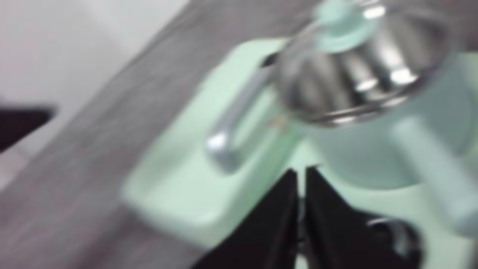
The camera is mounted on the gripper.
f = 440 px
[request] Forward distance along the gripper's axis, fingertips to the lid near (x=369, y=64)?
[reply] 22.2 cm.
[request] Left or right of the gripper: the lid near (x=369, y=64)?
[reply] Right.
